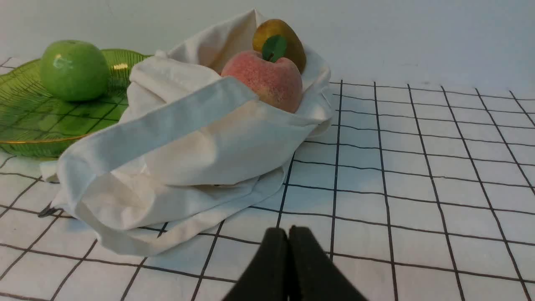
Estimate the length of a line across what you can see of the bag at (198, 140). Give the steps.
Physical size ≈ 15.4 cm
Opposite edges: (130, 85), (267, 197)
Size in the image = √((267 - 130)² + (197 - 85)²) = 177 px
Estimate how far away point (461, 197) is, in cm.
36.6
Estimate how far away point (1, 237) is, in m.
0.309
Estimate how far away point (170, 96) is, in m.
0.295
